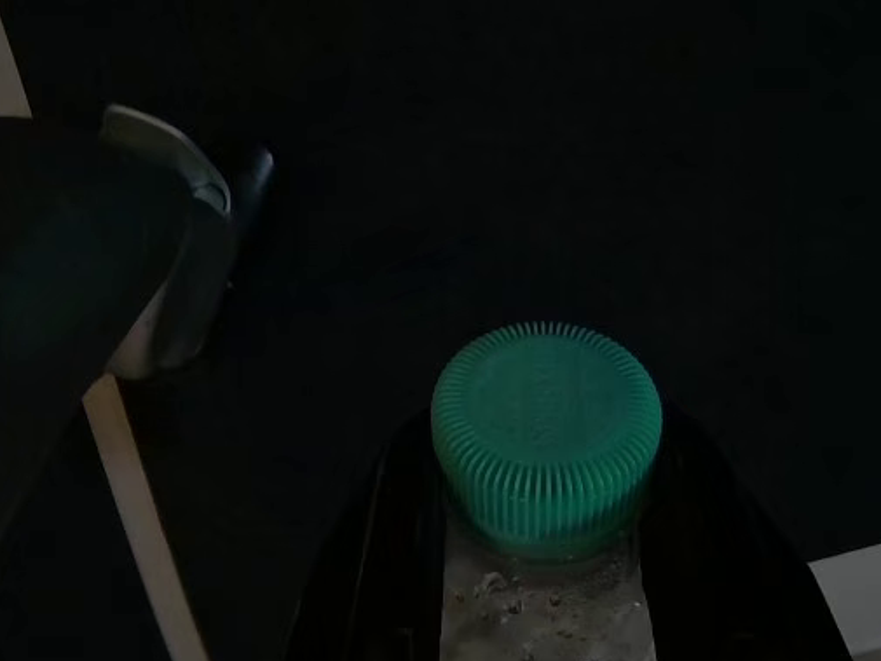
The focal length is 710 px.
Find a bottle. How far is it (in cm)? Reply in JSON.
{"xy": [550, 463], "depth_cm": 7.7}
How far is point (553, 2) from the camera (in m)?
0.565
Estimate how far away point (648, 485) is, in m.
0.084
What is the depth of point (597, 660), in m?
0.096
